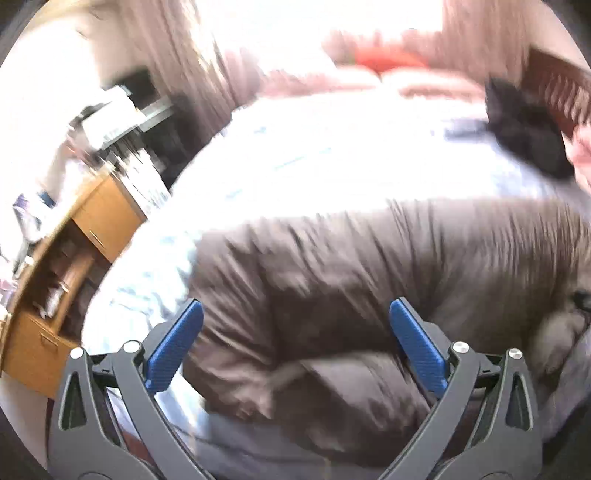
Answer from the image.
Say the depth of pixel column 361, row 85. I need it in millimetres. Approx. 999mm.
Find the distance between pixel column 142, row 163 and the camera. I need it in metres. Approx. 1.173m.
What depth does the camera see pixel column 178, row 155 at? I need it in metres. Approx. 1.559m.
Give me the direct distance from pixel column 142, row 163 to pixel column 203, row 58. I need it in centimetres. Approx. 81.7cm.
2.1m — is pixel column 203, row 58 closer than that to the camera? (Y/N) Y.
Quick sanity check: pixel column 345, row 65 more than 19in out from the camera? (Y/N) Y.
